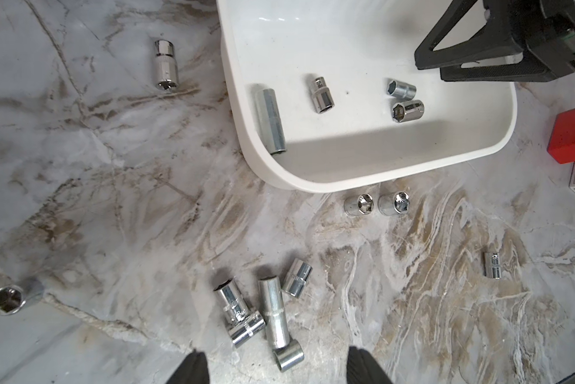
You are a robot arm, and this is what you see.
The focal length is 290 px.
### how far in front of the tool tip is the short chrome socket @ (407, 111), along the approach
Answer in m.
Approximately 0.218 meters.

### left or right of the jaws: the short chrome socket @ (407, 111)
Right, as far as I can tell.

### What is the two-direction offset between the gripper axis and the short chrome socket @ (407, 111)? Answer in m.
Shift 0.120 meters right and 0.032 meters up.

